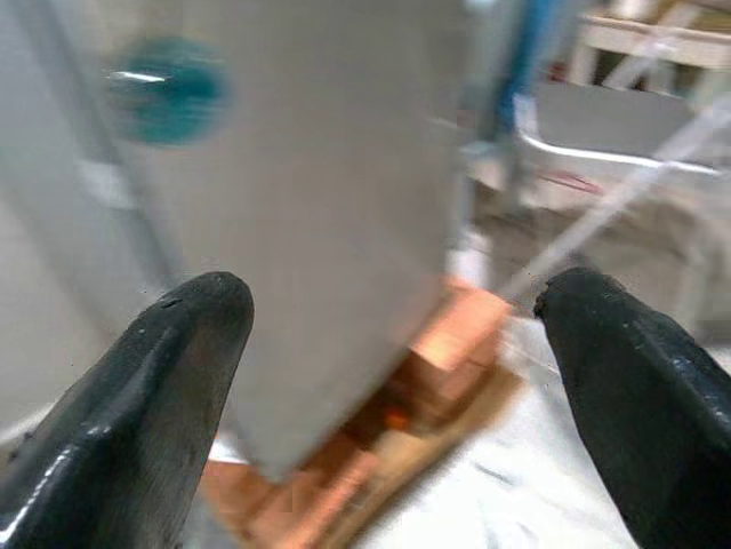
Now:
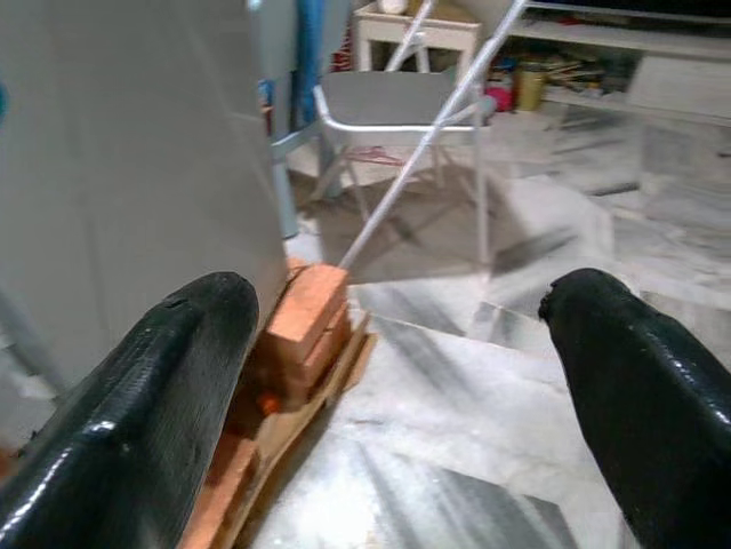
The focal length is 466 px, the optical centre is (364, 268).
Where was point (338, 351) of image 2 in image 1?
[478, 387]
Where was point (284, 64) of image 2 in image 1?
[494, 70]
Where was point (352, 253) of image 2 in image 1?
[518, 281]
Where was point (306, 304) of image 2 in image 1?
[454, 329]
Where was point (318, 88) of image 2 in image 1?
[520, 99]
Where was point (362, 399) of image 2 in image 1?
[493, 447]
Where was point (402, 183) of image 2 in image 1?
[598, 216]
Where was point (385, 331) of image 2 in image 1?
[535, 377]
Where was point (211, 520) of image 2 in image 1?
[311, 523]
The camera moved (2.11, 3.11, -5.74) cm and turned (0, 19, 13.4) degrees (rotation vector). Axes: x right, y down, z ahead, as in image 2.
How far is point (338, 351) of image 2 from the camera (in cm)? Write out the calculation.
In image 1: (478, 387)
Lens distortion: small
Without the rotation = (478, 387) rotated by (0, -19, -13.4) degrees = (346, 372)
Disparity in y = 372 - 351 = 21 px
Pixels from centre = 372 - 268 = 104 px
Depth = (focal length · move down - pixels from centre · move ahead) / disparity = (466 · 3.11 - 104 · (-5.74)) / 21 = (1449.26 - (-596.96)) / 21 = 2046.22 / 21 = 97.4 cm
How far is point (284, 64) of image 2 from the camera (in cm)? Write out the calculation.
In image 1: (494, 70)
Lens distortion: small
Without the rotation = (494, 70) rotated by (0, -19, -13.4) degrees = (290, 68)
Disparity in x = 290 - 284 = 6 px, too small to triangulate
Depth by eye ≈ 108.8 cm
